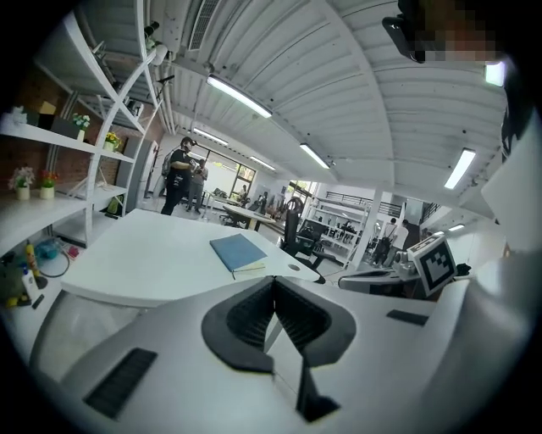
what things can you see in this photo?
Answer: there's a black gripper, a blue notebook, white tables, shelves with potted plants, chairs, ceiling lights and a few people.
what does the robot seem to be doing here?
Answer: maybe getting ready to pick up the notebook
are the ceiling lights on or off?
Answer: the ceiling lights are on.
If you stretched a string from point 334,120 straight to the blue notebook at pixel 240,253, how long would it be (cm)?
Answer: 274 centimetres
Need depth of point 185,175 from the camera. Use cm.
Answer: 178 centimetres
Seen from the camera, which is farther off, point 311,162 or the blue notebook at pixel 240,253?
Answer: point 311,162
